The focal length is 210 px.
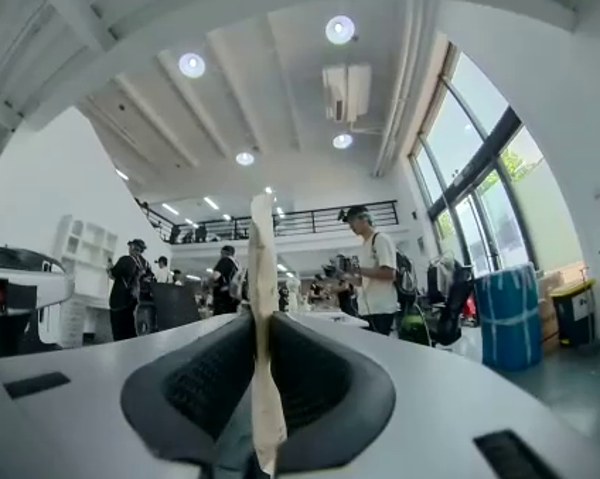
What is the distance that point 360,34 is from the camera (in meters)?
2.96

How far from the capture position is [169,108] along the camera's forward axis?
14.472 feet

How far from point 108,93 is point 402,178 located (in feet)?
26.25

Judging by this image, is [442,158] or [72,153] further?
[442,158]

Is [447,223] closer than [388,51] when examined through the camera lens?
No

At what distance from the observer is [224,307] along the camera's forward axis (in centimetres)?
247.1

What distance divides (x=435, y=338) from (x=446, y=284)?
196.1 cm

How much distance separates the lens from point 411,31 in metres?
2.35

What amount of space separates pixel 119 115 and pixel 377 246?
6802 millimetres

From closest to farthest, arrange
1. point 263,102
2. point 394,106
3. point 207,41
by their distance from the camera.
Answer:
point 207,41
point 394,106
point 263,102

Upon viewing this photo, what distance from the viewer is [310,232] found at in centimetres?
588.3

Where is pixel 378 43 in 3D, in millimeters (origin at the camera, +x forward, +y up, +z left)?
(3099, 3722, -1697)

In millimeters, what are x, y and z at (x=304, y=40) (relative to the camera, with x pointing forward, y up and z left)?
(3183, 3893, -242)

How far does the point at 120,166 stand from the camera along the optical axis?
17.404ft

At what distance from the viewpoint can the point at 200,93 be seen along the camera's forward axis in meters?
4.29

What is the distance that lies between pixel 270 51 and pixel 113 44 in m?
3.85

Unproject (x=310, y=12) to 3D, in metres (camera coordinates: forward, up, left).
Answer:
(2.629, 4.062, -0.369)

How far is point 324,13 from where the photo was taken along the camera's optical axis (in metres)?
2.66

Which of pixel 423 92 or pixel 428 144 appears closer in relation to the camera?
pixel 423 92

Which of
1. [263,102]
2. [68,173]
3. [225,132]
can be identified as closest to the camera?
[68,173]

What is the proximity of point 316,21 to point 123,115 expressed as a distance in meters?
5.37

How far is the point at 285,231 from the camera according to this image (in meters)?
6.05

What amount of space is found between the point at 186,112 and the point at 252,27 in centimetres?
293.8
